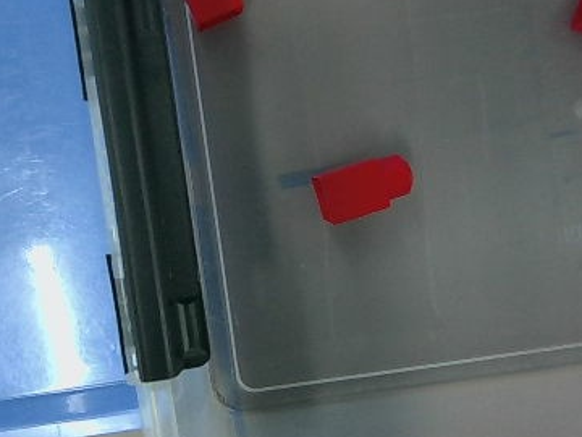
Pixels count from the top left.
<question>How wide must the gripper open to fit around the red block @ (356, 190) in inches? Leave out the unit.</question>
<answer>1.3</answer>
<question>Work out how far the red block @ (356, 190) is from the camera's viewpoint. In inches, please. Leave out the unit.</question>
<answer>18.1</answer>
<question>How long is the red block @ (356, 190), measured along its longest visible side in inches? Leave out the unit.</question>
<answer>2.3</answer>
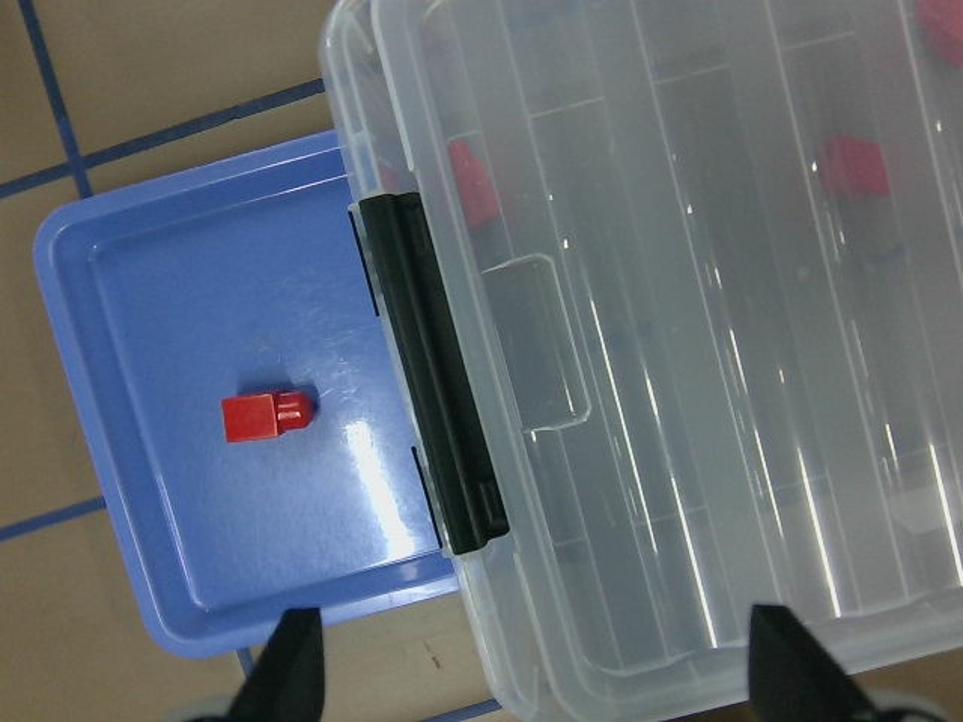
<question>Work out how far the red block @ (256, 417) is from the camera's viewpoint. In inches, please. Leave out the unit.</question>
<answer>19.3</answer>
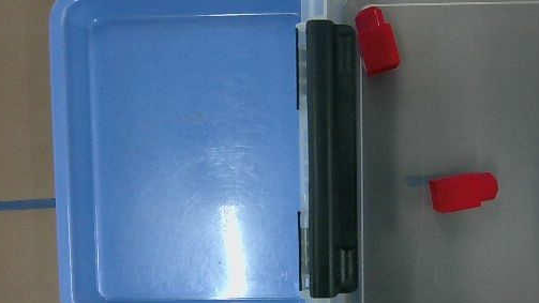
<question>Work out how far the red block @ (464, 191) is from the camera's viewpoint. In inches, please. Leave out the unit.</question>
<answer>18.0</answer>
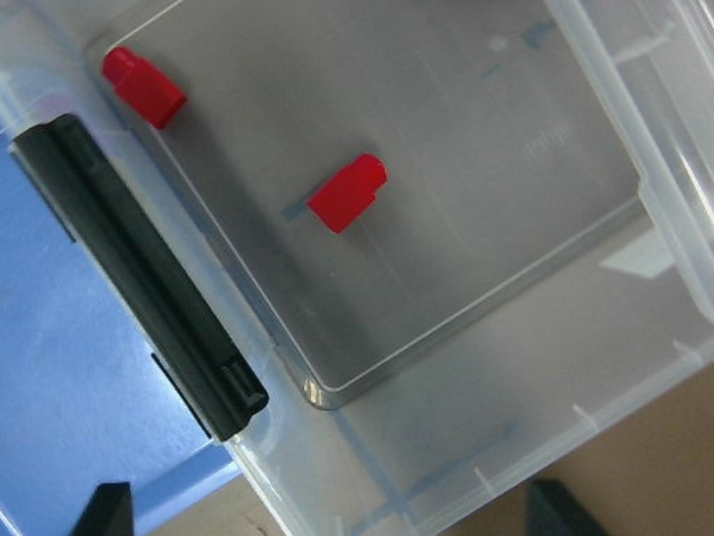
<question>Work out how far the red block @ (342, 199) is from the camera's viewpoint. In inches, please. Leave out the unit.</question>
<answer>17.8</answer>
